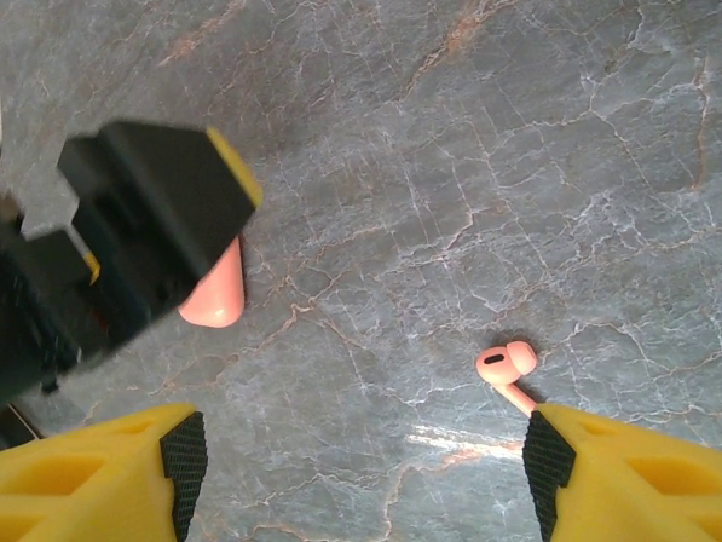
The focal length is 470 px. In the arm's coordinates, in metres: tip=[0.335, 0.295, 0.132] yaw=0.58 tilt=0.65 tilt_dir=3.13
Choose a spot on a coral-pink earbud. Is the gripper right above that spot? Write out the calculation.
Coral-pink earbud: at (506, 364)
Spot straight below the gripper: (516, 308)
Gap right in the image ≈ 0.000 m
Gap up in the image ≈ -0.020 m
Image right, in the arm's axes = (cos(yaw), sin(yaw)) = (cos(0.58), sin(0.58)) = (0.836, 0.548)
Image up, in the arm's axes = (-sin(yaw), cos(yaw)) = (-0.548, 0.836)
Move = gap right × image right + gap up × image up = 0.000 × (0.836, 0.548) + (-0.020) × (-0.548, 0.836) = (0.011, -0.017) m
Target = tip + move = (0.335, 0.295) + (0.011, -0.017) = (0.346, 0.278) m
Distance to move = √(0.011² + (-0.017)²) = 0.02025 m
Lined up (within 0.02 m)? 0.02025 ≥ 0.02, so no
